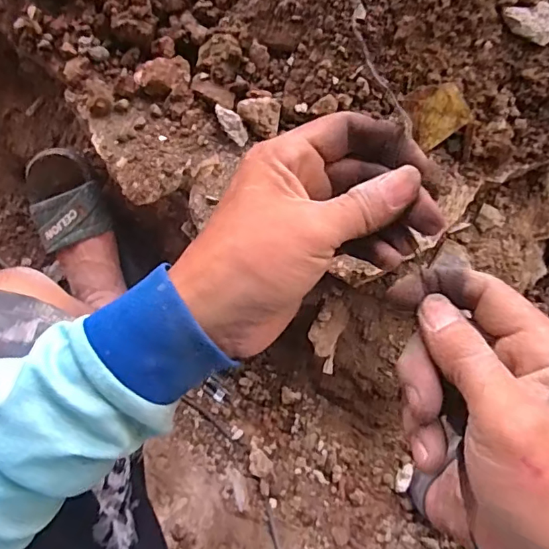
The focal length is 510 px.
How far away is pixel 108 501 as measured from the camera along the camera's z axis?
15.05 inches

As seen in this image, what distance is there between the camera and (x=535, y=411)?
207 mm

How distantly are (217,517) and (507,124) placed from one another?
0.607 m

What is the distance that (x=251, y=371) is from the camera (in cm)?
77.0

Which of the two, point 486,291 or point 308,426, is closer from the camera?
point 486,291

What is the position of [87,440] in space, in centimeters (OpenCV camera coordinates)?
(-8.3, 7.1, 23.0)

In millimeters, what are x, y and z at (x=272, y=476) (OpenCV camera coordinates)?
(-6, 280, 762)

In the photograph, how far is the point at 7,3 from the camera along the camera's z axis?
617 millimetres

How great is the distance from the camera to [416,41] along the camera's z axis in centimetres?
57.6

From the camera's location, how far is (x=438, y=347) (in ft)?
0.773

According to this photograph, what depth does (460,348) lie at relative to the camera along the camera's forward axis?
22.9 cm

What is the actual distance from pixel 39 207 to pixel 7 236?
182mm

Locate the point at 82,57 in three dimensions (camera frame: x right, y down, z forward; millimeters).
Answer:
(-252, -284, 621)

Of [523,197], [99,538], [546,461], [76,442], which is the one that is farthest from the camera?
[523,197]

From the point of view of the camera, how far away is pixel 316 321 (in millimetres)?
650

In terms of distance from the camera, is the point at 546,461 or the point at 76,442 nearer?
the point at 546,461

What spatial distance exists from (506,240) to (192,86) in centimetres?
44.5

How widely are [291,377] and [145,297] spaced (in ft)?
1.858

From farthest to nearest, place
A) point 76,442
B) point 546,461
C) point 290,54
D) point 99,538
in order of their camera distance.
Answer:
point 290,54, point 99,538, point 76,442, point 546,461

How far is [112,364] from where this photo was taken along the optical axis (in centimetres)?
22.0

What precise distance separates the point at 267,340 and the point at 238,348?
0.017 m

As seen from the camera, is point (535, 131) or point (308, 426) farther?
point (308, 426)

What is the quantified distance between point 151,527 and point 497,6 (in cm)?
65.3
